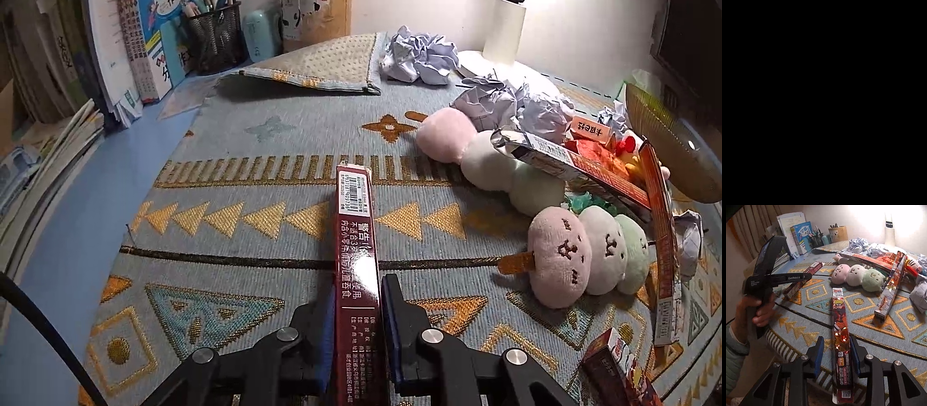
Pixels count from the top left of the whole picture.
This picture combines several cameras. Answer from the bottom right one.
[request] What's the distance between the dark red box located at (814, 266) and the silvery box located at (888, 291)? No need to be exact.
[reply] As the crow flies, the dark red box located at (814, 266) to the silvery box located at (888, 291) is 223 millimeters.
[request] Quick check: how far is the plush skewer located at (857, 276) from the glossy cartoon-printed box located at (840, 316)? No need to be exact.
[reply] The segment joining the plush skewer located at (857, 276) and the glossy cartoon-printed box located at (840, 316) has a length of 95 millimeters.
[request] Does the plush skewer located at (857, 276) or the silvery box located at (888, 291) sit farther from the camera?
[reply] As for the plush skewer located at (857, 276) and the silvery box located at (888, 291), the farther away is the plush skewer.
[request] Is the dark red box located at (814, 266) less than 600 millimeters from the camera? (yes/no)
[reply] yes
